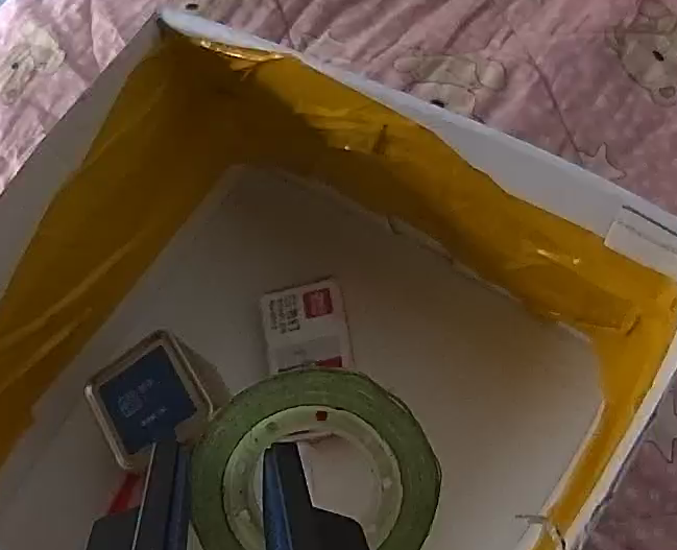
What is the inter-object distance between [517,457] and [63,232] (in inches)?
8.49

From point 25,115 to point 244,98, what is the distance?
0.682 ft

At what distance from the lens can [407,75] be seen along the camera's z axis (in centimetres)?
33.9

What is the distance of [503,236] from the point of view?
0.243m

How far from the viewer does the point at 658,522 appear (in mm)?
240

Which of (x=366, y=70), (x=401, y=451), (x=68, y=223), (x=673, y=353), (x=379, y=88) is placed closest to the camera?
(x=401, y=451)

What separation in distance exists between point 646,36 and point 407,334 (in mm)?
216

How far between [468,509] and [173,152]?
0.207 metres

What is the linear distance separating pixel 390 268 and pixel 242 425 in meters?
0.194

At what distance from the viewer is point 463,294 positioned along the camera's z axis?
11.57 inches

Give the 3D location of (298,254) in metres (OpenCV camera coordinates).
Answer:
(-0.019, -0.010, 0.316)

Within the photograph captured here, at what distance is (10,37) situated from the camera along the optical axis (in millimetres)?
396

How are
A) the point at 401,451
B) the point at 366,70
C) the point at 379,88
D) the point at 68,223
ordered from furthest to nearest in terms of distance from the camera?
the point at 366,70 → the point at 68,223 → the point at 379,88 → the point at 401,451

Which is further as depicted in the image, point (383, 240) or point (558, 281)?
point (383, 240)

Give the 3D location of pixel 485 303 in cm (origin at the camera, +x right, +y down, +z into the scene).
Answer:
(6.8, 1.2, 29.1)

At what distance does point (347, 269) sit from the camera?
12.18 inches

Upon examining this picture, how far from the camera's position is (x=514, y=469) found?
25.9 cm

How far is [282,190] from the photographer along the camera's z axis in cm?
32.9

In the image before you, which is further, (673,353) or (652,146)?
(652,146)

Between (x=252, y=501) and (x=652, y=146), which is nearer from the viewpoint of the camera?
(x=252, y=501)

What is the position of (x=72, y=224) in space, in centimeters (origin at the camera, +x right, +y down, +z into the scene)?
(-11.1, -2.2, 25.4)

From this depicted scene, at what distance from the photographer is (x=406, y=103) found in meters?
0.199

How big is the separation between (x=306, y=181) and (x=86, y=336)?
0.438 feet
